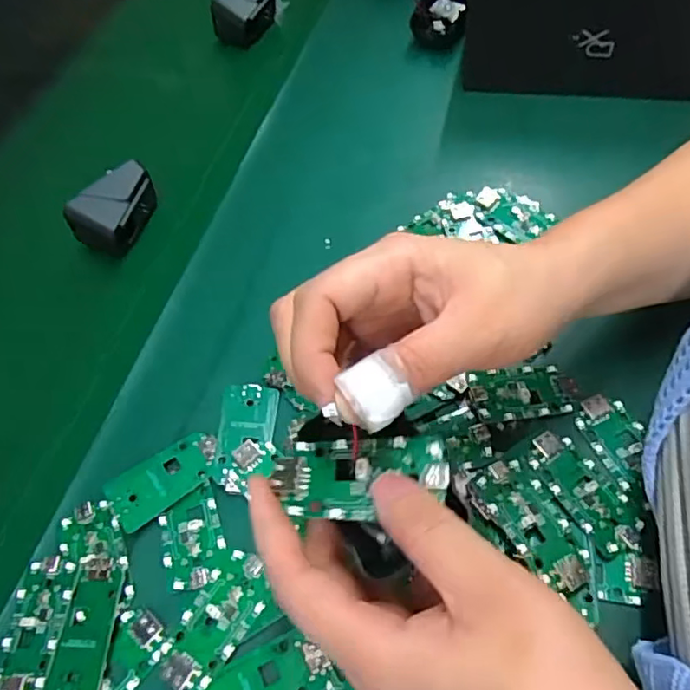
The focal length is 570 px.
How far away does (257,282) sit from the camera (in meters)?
0.39

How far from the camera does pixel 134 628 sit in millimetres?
276

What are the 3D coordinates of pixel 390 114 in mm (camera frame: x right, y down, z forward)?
(38, -192, 479)

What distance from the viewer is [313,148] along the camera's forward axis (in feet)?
1.49

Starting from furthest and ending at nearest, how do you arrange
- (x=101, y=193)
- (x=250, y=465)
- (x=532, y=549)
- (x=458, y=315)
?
(x=101, y=193) > (x=250, y=465) > (x=532, y=549) > (x=458, y=315)

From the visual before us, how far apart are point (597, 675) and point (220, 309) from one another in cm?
29.9

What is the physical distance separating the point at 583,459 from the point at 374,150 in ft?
0.95

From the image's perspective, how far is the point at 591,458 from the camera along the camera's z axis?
0.30 metres

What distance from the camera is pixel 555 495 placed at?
0.29 meters

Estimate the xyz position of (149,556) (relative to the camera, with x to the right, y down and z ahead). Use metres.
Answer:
(-0.101, 0.109, 0.297)

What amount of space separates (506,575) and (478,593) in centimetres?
1.0

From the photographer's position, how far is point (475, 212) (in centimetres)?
39.1

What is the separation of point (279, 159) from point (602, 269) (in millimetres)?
281

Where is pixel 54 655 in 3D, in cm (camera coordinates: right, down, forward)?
(-13.7, 14.7, 27.0)

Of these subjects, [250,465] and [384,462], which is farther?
[250,465]

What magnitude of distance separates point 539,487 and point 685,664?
0.10 metres

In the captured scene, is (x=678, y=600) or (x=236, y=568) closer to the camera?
(x=678, y=600)

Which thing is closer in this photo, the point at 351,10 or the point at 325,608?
the point at 325,608

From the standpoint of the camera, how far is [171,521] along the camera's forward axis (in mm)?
305

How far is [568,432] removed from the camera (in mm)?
310

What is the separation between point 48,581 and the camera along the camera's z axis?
0.29 metres

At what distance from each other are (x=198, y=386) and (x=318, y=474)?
0.16m

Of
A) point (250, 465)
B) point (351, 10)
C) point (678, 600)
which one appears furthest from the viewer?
point (351, 10)
